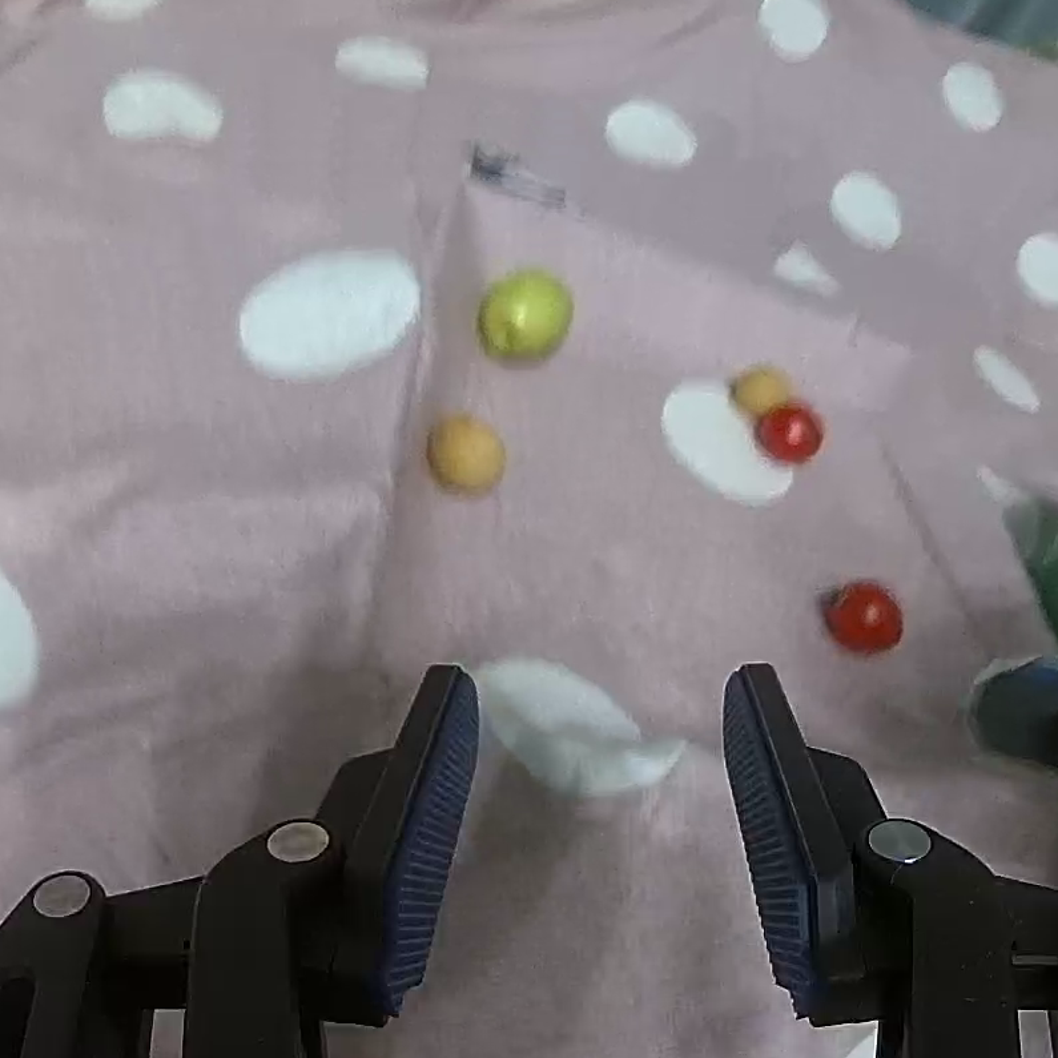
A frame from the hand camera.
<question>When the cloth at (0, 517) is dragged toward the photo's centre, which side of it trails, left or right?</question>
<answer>Left.</answer>
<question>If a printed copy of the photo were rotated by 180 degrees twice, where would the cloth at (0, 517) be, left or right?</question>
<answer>Left.</answer>
